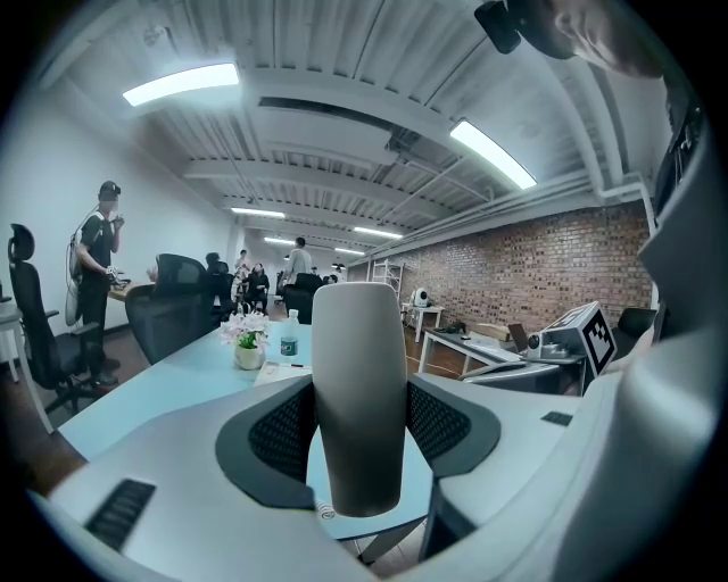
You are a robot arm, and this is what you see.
the surface at (284, 375) vs the handset at (358, 388) nearer: the handset at (358, 388)
the surface at (321, 231) z distance from camera: 5.2 meters
the surface at (421, 160) distance from viewpoint: 1.9 meters
